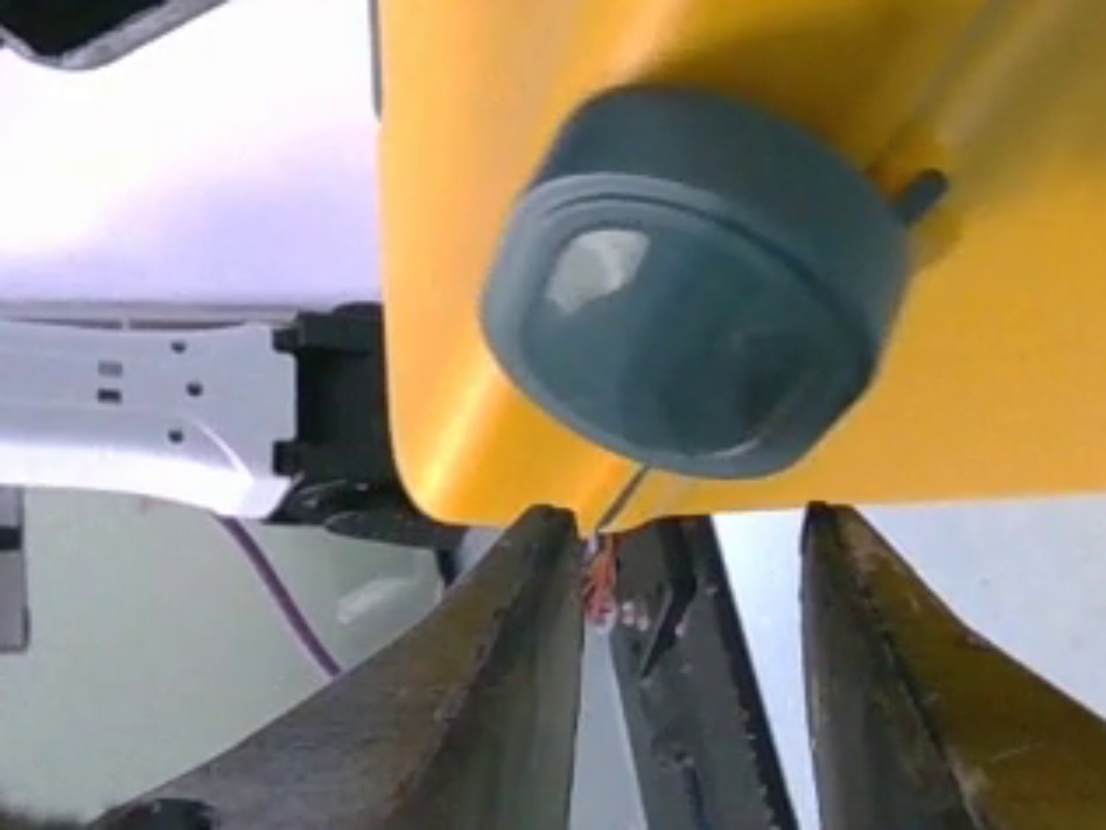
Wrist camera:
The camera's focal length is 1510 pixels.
(1) How far is the small blue-grey latch at pixel x=698, y=278 from me, looking through this camera?
Solution: The camera is separated from the small blue-grey latch at pixel x=698, y=278 by 12 cm.
(2) would the small blue-grey latch at pixel x=698, y=278 be more than 5 cm across
Write 1 for yes and 0 for no.
Solution: 0
